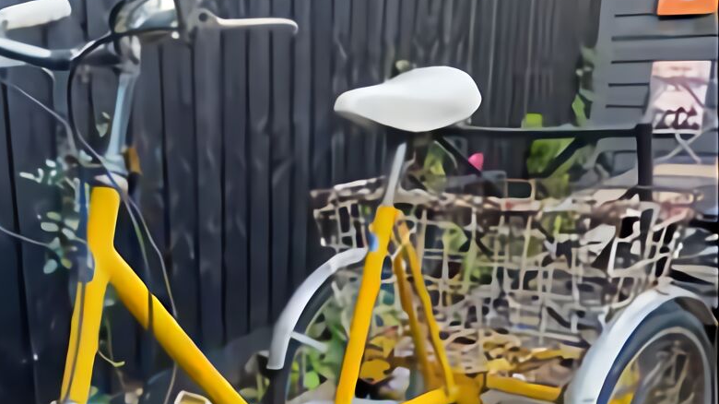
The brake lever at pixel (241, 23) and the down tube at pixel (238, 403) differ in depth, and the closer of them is the brake lever.
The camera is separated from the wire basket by 6.9 ft.
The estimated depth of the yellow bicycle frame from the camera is 6.1 ft.
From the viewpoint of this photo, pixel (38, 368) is 6.9 ft away.
